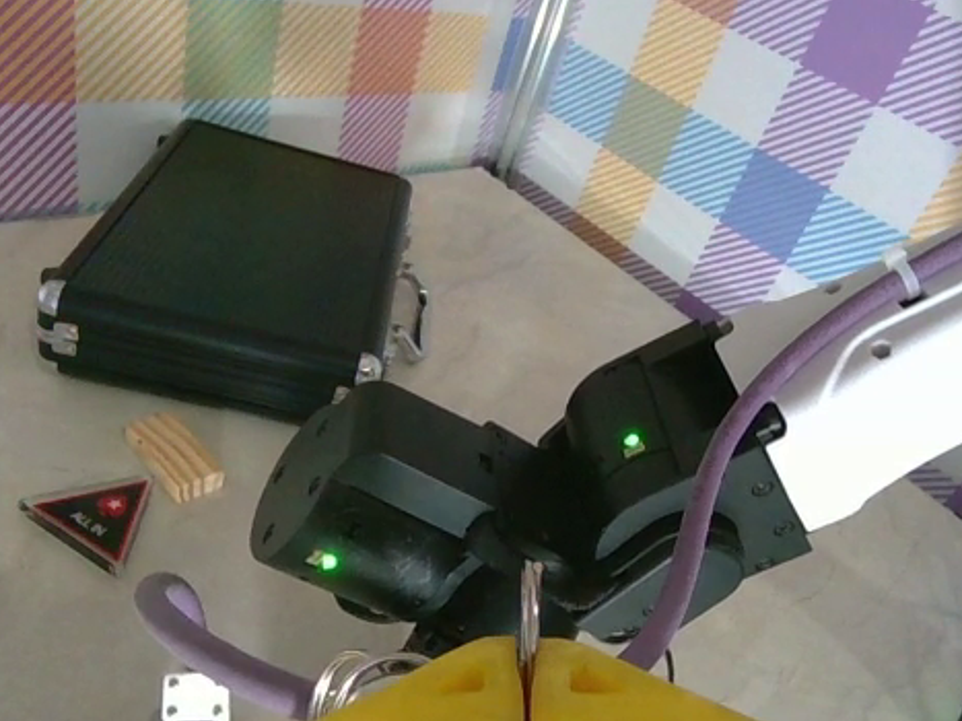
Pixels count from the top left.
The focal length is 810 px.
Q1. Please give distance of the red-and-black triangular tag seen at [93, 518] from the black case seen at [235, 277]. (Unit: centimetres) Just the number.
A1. 18.4

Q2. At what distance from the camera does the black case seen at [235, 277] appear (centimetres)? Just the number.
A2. 53.8

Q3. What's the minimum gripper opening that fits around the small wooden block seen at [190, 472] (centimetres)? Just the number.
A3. 3.0

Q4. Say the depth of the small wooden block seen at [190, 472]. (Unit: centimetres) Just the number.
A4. 46.6

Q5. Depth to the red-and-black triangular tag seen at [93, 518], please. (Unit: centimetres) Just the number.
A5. 42.9

